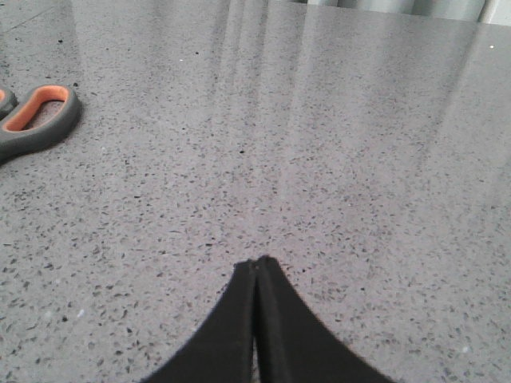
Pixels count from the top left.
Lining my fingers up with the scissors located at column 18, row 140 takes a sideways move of 13.1 centimeters left.
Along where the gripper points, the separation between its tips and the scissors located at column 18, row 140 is 11.4 centimeters.
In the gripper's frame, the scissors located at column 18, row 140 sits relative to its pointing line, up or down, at 1.7 centimeters up.
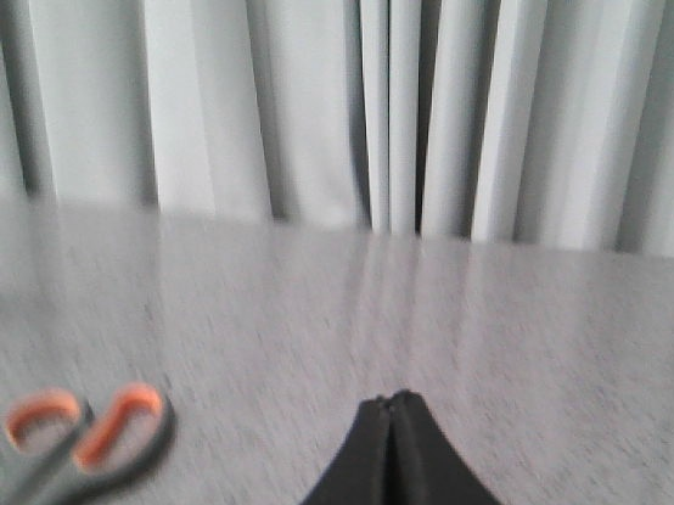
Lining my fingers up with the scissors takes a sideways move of 14.4 centimeters left.
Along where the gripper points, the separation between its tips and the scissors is 10.8 centimeters.
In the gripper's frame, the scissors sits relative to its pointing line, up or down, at 9.5 centimeters down.
